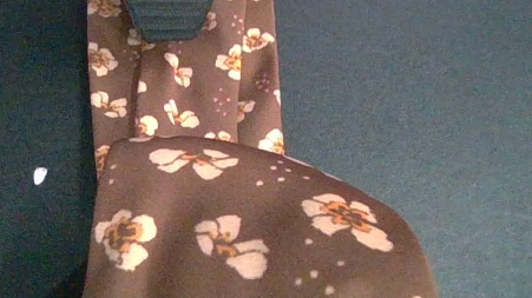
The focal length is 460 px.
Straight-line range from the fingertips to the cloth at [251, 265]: 3.5 cm.
